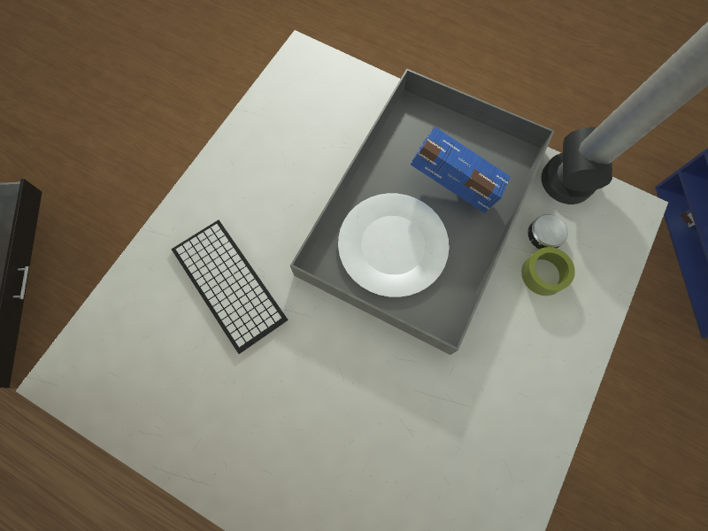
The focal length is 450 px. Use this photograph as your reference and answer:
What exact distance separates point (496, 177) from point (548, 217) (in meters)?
0.167

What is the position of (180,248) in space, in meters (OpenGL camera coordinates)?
(-0.408, 0.040, -1.054)

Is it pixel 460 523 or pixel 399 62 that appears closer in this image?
pixel 460 523

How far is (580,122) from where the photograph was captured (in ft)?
7.168

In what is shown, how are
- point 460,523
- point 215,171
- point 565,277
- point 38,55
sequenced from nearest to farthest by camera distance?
1. point 460,523
2. point 565,277
3. point 215,171
4. point 38,55

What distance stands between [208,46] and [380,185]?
1.701 metres

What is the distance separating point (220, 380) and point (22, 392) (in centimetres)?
42.3

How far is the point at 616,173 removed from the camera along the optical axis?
2100mm

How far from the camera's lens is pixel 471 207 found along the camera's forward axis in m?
1.111

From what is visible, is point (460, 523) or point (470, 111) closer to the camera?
point (460, 523)

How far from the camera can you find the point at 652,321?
1880mm

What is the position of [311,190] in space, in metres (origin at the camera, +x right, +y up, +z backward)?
(-0.105, 0.187, -1.123)

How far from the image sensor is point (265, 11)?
2.379 m

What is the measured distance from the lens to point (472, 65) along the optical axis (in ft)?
7.500

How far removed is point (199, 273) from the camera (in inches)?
40.73

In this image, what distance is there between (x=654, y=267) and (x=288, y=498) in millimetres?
1839

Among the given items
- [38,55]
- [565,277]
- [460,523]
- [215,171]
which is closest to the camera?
[460,523]

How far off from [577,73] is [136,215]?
2.249 metres

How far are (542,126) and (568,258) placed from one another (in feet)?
1.098

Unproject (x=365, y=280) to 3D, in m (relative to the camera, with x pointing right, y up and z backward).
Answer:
(0.028, -0.036, -1.036)

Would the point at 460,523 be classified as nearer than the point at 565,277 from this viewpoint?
Yes

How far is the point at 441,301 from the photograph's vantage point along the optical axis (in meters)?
1.035

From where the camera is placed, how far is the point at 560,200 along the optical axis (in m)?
1.110
